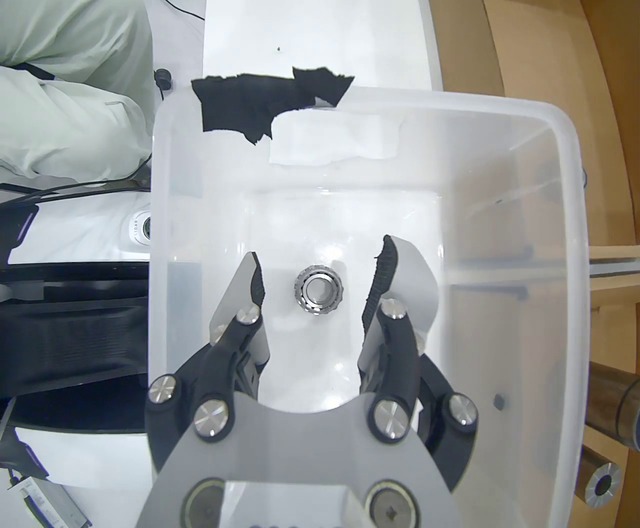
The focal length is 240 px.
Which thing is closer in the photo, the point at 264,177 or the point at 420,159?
the point at 420,159

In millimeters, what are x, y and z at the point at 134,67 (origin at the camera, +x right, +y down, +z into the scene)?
(-372, -402, 472)

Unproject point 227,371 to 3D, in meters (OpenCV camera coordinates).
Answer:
(-0.025, 0.034, 0.070)

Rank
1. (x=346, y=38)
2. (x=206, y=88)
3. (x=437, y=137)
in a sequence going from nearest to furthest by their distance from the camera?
(x=206, y=88), (x=437, y=137), (x=346, y=38)

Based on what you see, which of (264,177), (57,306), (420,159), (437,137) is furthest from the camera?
(57,306)

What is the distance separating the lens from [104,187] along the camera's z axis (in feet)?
1.361

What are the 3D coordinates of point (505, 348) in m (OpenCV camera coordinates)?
(0.117, 0.055, 0.136)

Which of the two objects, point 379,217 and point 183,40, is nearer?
point 379,217

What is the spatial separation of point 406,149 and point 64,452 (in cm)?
70.5

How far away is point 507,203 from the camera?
13.6cm

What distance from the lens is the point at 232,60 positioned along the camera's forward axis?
203 millimetres

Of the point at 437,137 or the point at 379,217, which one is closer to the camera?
the point at 437,137

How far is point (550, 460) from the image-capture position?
0.101 meters

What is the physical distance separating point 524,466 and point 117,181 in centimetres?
62.1

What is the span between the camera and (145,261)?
16.56 inches

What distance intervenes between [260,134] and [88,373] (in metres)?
0.591

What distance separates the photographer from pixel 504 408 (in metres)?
0.134

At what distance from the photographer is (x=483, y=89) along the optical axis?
151 mm

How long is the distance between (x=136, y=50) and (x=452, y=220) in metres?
0.661

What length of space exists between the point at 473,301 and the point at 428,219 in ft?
0.239

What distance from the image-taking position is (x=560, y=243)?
4.14 inches

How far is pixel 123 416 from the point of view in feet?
1.409

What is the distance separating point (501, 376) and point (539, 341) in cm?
3.8
